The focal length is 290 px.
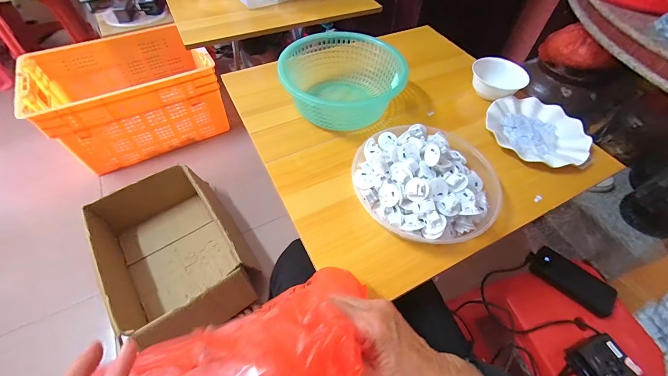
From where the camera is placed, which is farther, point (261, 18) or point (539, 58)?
point (539, 58)

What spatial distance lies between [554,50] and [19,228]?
229.9 cm

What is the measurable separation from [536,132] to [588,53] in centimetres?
62.8

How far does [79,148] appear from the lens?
3.236ft

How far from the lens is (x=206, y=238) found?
956 mm

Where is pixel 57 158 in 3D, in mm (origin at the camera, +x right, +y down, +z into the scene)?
(-1402, -148, 1493)

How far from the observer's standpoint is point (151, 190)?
3.010 feet

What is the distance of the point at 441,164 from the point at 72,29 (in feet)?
6.09

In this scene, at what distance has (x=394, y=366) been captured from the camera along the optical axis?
219 mm

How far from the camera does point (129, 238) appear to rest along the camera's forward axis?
93.8 cm

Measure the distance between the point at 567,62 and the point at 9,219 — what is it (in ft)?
7.61

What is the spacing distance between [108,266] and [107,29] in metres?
0.97

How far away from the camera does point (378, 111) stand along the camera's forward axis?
1.753 ft

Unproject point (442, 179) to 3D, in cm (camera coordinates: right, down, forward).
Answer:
(15.9, -1.2, 42.8)

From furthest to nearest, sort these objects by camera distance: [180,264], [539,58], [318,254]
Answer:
[539,58], [180,264], [318,254]

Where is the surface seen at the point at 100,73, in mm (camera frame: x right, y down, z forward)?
(-932, -458, 1175)

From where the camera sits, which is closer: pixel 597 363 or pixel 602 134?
pixel 597 363

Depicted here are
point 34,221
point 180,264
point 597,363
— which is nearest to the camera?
point 597,363

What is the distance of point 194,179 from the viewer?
928mm

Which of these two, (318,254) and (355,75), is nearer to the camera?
(318,254)

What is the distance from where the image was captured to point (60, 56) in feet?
3.54

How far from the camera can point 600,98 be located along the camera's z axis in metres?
1.02

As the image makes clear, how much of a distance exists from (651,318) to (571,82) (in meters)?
0.77
